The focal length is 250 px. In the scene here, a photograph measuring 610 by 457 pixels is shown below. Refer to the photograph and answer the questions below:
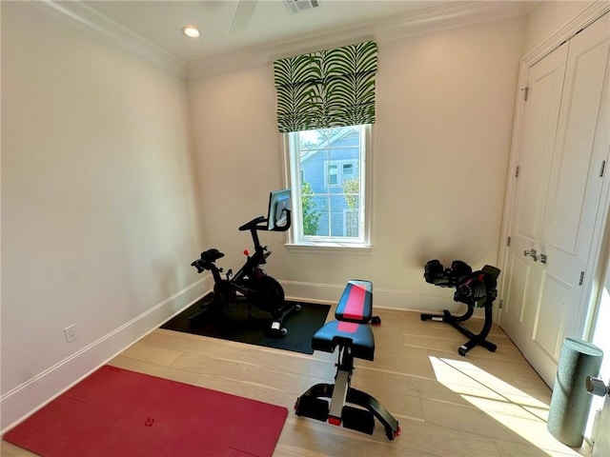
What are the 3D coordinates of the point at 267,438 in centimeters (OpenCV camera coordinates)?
(-21, 118, 141)

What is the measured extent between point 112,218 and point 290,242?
1.71 m

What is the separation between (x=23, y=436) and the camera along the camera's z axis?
1494 millimetres

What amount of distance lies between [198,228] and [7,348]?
1.87 meters

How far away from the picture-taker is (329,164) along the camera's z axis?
277 centimetres

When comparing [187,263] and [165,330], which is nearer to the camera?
[165,330]

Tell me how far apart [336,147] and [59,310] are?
2736mm

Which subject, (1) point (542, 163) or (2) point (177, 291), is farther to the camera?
(2) point (177, 291)

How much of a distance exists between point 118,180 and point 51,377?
155cm

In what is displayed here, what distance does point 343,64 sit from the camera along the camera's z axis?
2363mm

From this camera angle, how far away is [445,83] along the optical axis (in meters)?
2.21

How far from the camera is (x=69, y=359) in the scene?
1.88 m

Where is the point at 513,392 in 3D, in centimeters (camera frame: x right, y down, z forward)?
(138, 109, 167)

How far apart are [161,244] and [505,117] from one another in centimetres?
346

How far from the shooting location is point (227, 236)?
10.5 ft

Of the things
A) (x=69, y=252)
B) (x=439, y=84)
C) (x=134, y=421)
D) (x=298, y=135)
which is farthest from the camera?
(x=298, y=135)

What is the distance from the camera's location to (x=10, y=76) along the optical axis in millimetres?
1549

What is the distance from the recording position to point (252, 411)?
158 centimetres

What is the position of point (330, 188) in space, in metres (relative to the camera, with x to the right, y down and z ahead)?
(0.28, -0.46, 2.82)

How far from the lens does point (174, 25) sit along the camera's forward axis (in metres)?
2.16

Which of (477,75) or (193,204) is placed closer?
(477,75)

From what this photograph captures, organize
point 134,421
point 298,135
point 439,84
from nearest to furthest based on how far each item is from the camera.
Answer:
point 134,421 → point 439,84 → point 298,135

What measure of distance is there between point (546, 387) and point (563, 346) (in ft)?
1.95
